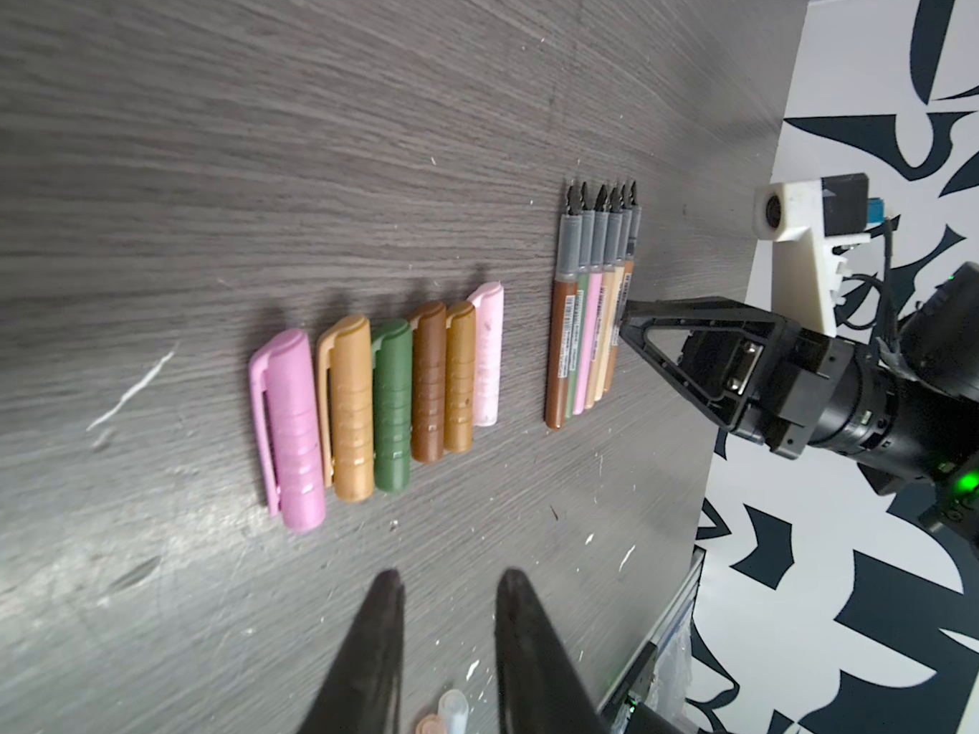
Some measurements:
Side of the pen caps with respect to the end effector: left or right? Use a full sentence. The lateral correction needed for the pen caps is to the left.
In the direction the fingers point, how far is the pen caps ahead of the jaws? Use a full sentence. The along-axis distance from the fingertips to the pen caps works out to 3.0 inches.
